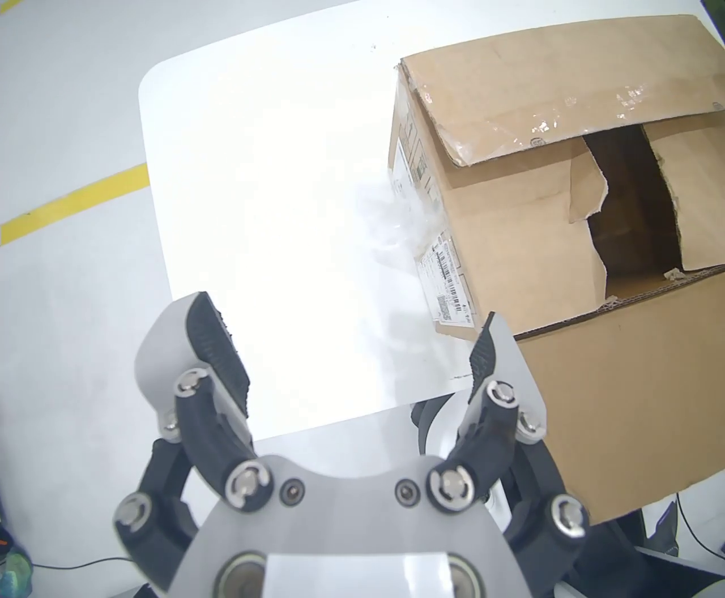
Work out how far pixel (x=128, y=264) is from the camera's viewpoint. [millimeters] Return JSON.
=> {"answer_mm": 1030}
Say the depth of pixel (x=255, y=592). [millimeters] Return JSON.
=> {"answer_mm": 49}
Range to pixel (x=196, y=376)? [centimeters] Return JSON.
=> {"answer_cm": 8.3}
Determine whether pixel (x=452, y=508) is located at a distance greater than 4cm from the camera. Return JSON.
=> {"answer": true}
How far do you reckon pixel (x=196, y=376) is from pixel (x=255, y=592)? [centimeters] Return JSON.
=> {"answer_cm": 5.7}
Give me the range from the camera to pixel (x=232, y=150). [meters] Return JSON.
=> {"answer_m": 0.380}
